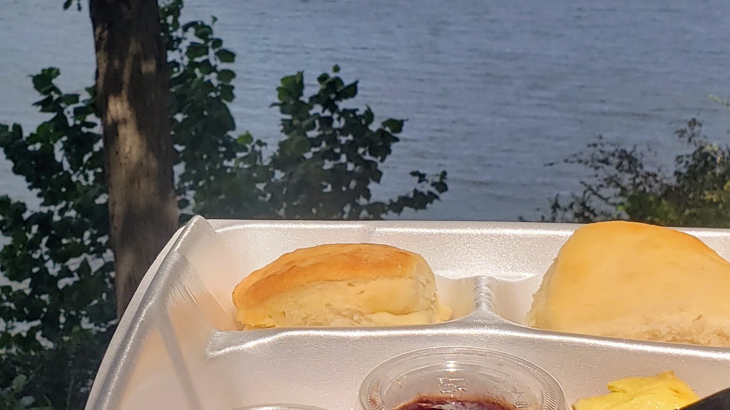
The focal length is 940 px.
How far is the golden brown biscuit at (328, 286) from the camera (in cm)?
37.2
